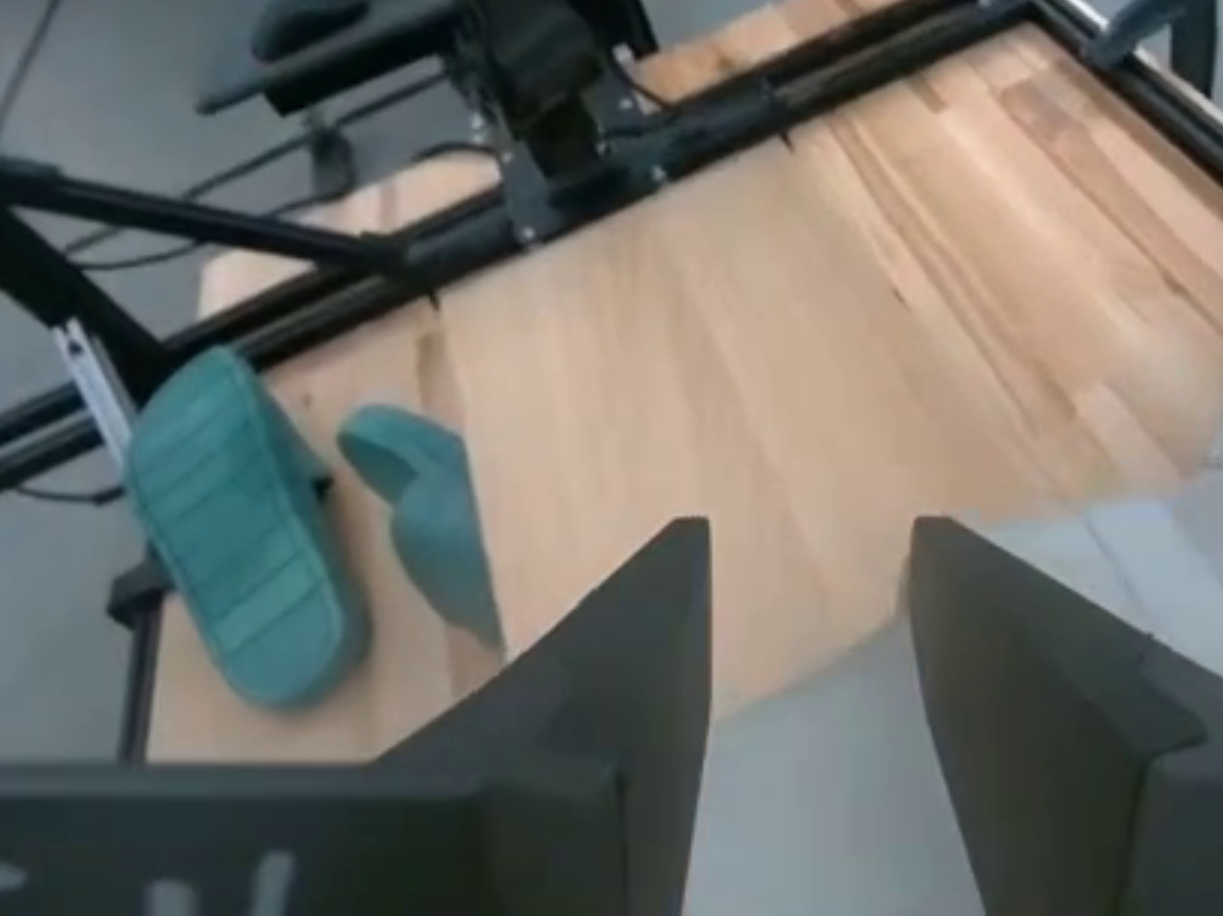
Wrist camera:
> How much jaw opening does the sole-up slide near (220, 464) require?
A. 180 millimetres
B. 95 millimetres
B
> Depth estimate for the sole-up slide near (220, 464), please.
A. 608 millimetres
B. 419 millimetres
A
